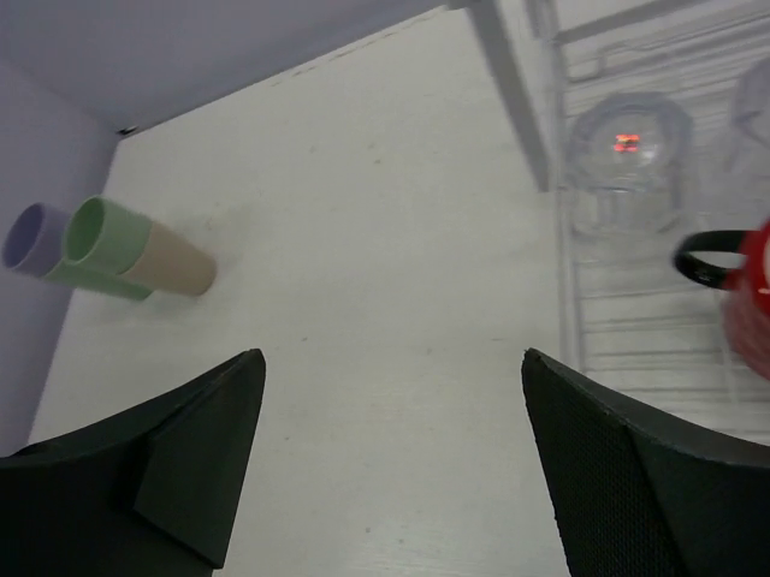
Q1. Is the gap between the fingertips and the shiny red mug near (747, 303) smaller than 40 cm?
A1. Yes

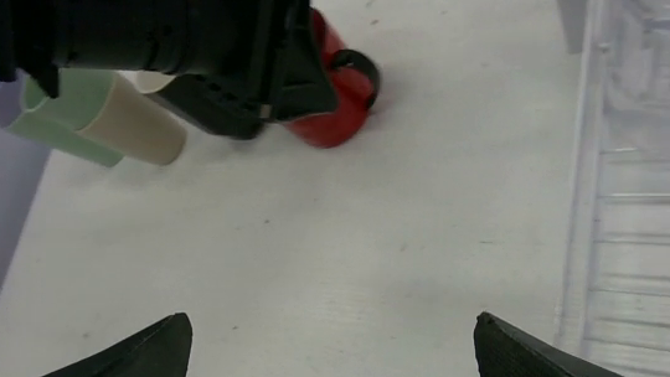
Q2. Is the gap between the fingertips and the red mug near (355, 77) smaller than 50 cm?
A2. Yes

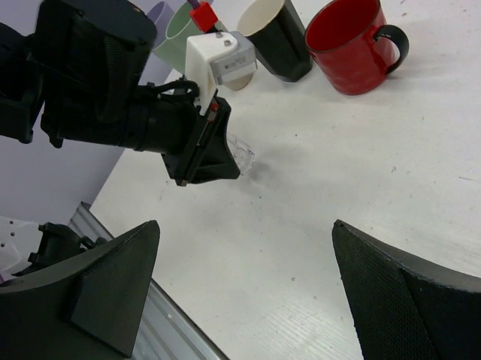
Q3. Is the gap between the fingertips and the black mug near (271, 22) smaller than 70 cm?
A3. Yes

